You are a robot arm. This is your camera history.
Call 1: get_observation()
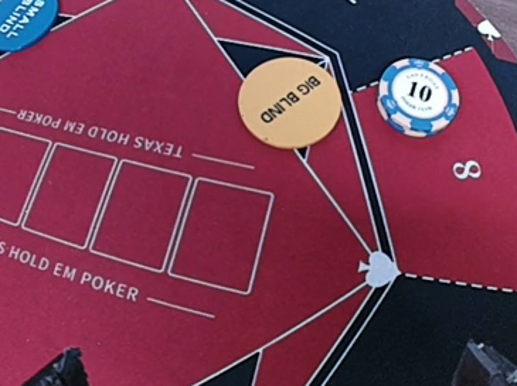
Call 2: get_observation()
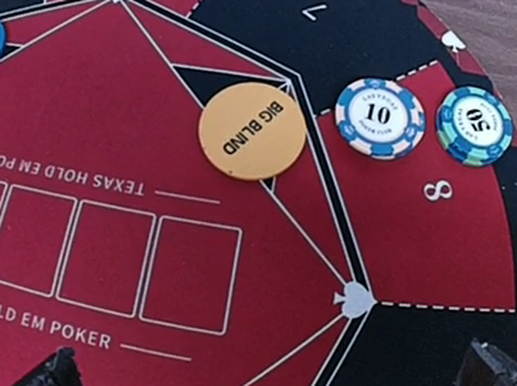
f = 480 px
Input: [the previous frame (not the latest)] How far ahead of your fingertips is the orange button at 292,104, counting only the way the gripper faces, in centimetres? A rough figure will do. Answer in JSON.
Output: {"result_cm": 15}
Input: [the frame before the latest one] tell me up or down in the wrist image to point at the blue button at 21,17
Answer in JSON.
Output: {"result": "up"}
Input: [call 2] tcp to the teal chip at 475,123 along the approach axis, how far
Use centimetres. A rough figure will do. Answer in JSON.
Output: {"result_cm": 14}
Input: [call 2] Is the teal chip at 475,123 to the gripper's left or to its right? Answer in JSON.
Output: {"result": "right"}
